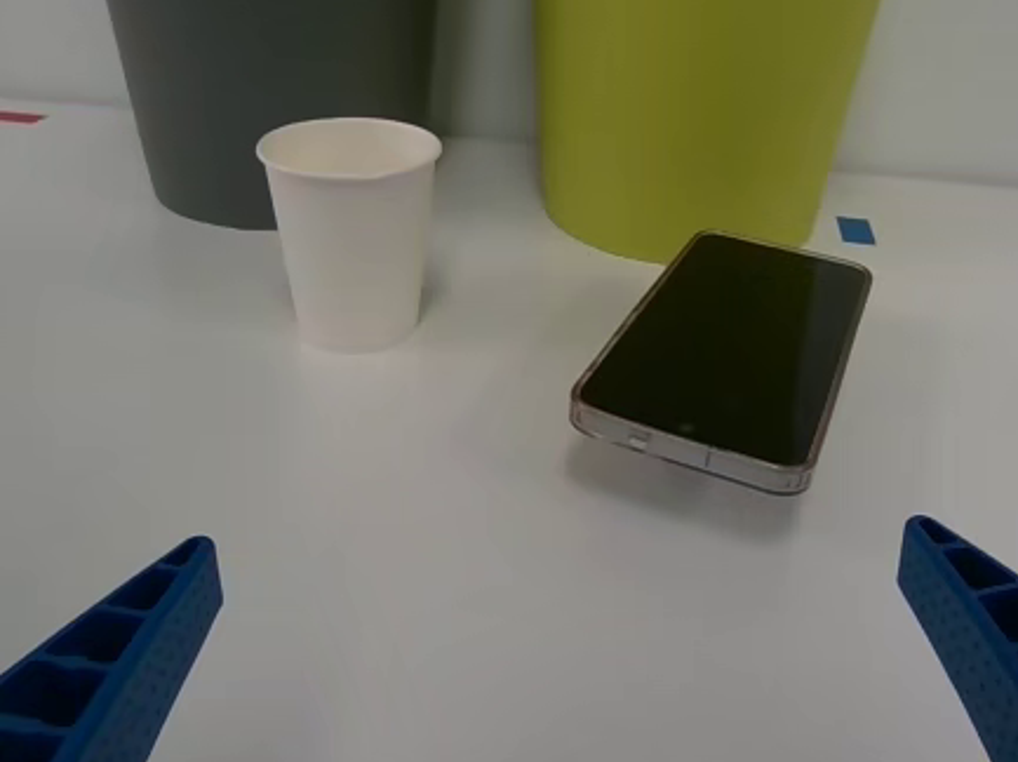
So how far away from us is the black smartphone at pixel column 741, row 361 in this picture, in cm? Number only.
32.5

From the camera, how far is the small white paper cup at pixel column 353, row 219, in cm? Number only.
35.0

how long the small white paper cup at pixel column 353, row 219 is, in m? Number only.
0.100

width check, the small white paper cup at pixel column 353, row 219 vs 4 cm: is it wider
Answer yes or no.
yes

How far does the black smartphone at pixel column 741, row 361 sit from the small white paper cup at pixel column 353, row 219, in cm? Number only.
15.3

